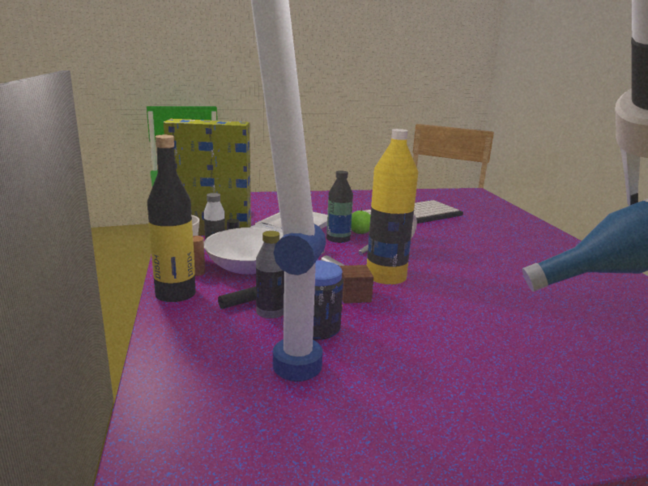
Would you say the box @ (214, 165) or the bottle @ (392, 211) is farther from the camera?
box
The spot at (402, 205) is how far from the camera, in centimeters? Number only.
100.1
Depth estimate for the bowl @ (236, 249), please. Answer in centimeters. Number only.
116.3
